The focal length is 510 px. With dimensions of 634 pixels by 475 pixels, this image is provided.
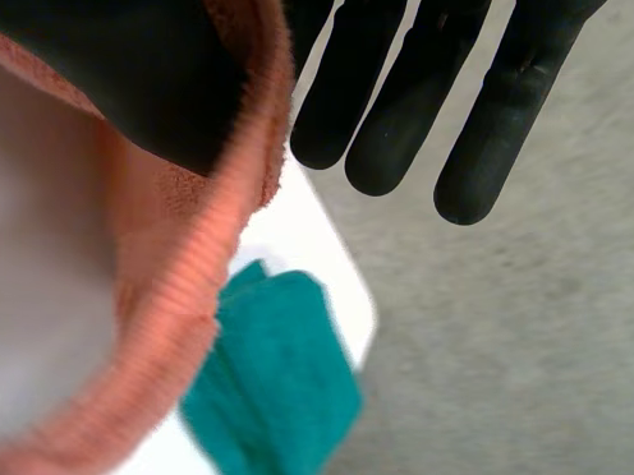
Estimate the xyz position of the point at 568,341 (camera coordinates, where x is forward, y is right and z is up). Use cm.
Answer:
(73.9, 36.3, -15.0)

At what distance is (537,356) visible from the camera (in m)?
0.762

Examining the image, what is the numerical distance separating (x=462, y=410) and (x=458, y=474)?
13.4cm

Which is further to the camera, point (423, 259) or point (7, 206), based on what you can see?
point (423, 259)

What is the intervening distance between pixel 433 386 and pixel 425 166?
368 mm

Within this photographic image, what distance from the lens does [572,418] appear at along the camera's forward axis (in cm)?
78.0

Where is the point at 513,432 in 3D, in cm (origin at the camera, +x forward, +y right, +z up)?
(82.1, 31.3, -31.0)

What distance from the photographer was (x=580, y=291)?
706 millimetres

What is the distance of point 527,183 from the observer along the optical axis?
26.62 inches

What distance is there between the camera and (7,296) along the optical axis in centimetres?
31.1

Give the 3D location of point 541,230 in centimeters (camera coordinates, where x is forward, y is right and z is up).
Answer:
(69.4, 30.8, 1.0)

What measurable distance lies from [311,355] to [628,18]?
529mm

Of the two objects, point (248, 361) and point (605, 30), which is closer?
point (248, 361)

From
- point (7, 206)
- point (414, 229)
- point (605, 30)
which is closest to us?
point (7, 206)

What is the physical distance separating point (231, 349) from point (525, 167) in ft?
1.572

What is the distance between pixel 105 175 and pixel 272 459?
0.260 metres

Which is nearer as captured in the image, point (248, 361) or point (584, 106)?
point (248, 361)

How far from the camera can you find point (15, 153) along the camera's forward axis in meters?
0.349

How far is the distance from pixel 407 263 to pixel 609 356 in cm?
31.2

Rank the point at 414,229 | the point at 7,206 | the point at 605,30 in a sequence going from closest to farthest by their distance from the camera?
the point at 7,206, the point at 605,30, the point at 414,229

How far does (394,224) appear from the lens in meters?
0.756

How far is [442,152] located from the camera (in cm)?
69.5

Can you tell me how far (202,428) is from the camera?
0.382m
